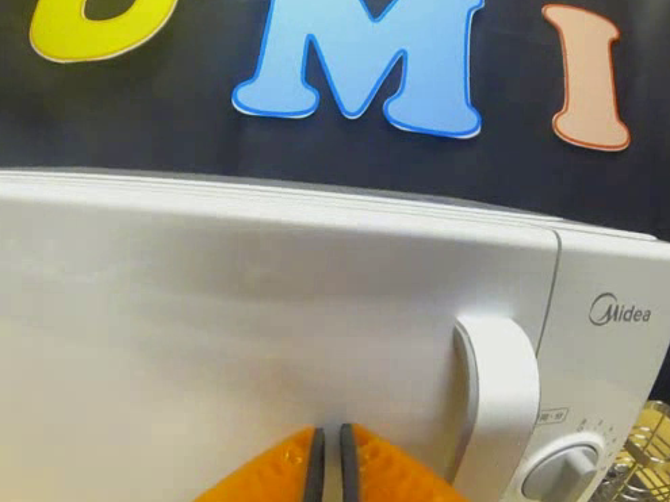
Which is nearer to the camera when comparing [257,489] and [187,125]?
[257,489]

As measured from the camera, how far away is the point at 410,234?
11.9 centimetres

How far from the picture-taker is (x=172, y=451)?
0.130 meters

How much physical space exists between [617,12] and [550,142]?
37.9 cm

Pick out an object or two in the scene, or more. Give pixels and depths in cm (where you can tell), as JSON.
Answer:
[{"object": "microwave", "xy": [623, 348], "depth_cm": 13.1}, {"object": "handle", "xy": [498, 409], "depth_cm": 10.3}, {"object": "wire basket", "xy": [644, 491]}]

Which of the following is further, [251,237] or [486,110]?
[486,110]

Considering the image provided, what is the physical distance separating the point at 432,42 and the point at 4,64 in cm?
66.6

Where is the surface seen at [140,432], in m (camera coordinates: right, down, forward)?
(-0.066, 0.070, 0.128)

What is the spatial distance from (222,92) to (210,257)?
499mm

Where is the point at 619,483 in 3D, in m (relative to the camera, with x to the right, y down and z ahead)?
(0.186, 0.174, 0.205)

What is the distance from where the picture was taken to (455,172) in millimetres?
565

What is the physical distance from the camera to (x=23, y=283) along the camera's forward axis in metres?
0.118

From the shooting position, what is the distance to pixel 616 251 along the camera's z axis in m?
0.124

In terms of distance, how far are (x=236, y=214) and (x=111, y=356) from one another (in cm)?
6.6

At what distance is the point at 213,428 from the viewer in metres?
0.128

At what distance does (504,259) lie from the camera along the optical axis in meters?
0.122

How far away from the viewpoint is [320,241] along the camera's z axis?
11.9 cm

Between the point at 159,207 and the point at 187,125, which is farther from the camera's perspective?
the point at 187,125
